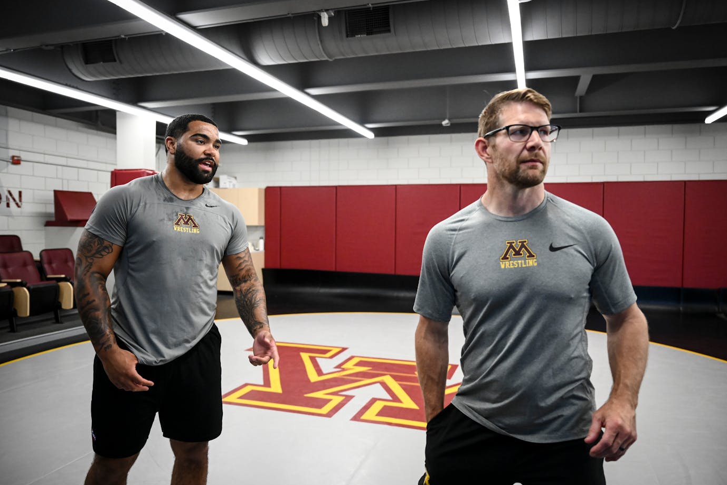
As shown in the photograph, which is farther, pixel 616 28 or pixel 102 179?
pixel 102 179

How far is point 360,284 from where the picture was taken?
387 inches

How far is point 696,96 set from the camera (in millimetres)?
7044

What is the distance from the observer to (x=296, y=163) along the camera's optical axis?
10.6 meters

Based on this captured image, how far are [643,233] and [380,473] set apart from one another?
743 centimetres

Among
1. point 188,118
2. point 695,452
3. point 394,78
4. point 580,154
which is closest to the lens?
point 188,118

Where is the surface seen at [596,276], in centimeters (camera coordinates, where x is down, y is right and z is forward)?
(10, 66, 136)

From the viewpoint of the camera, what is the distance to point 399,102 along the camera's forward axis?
8.30 meters

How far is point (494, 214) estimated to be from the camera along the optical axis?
4.74 ft

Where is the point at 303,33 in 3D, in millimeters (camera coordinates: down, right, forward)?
(-2014, -573, 4639)

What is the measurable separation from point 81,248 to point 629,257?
855 cm

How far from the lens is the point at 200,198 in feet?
6.72

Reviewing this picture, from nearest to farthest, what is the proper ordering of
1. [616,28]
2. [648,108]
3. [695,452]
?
[695,452] < [616,28] < [648,108]

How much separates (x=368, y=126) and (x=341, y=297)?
3.30 meters

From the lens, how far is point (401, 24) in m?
4.39

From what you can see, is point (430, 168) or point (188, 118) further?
point (430, 168)

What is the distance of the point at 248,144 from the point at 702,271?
363 inches

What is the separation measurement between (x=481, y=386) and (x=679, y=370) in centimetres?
420

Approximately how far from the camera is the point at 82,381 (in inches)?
163

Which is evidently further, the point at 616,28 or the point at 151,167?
the point at 151,167

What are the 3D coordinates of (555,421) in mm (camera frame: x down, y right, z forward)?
(476, 511, 1285)

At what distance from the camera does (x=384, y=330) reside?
631cm

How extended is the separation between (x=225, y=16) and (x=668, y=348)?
5714mm
